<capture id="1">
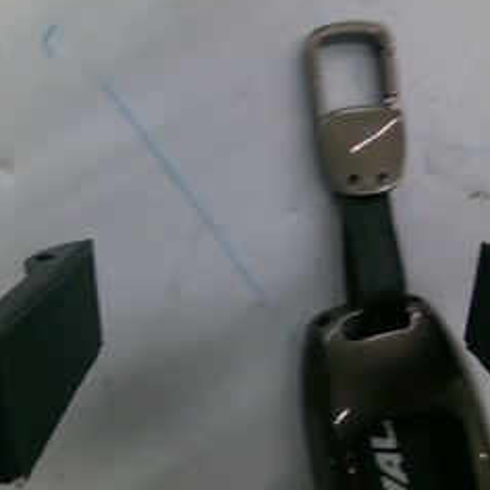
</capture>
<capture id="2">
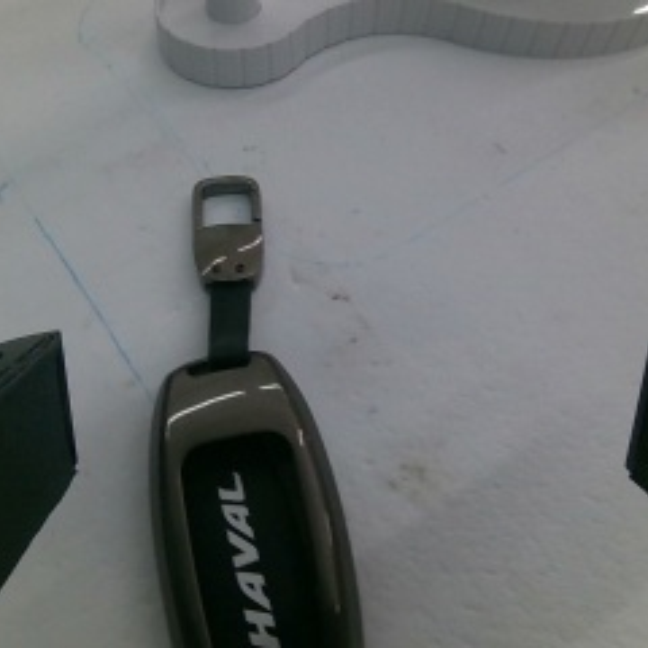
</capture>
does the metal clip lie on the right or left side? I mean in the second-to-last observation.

right

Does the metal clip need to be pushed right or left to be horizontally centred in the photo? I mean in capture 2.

right

